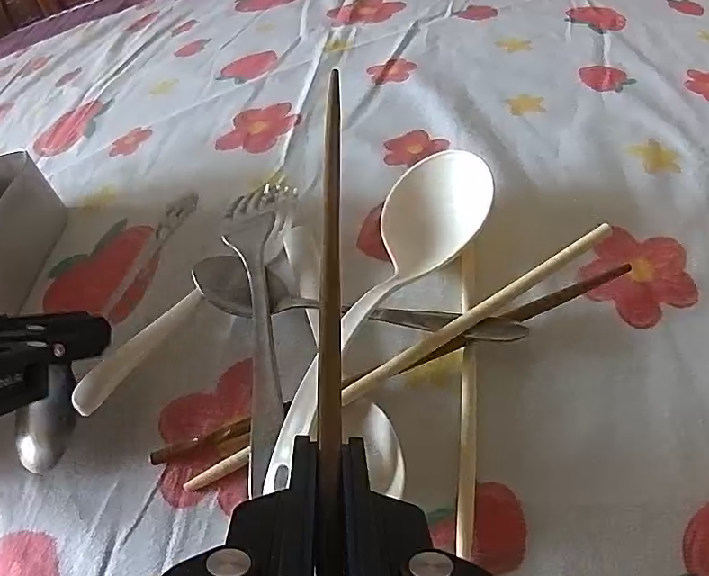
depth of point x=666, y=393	7.1 inches.
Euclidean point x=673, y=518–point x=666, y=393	1.9 inches.
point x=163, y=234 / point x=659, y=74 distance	13.0 inches.
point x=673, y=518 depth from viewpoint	6.0 inches.
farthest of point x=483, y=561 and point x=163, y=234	Point x=163, y=234.
